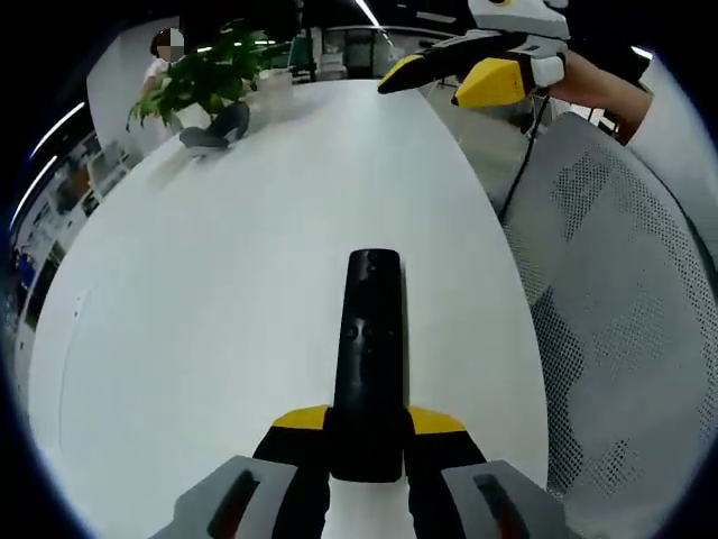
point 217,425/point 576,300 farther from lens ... point 576,300
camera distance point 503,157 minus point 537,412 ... 204.2 centimetres
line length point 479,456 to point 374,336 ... 8.4 centimetres
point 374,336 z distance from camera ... 13.0 centimetres
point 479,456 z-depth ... 6.0 centimetres
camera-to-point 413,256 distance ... 19.3 centimetres
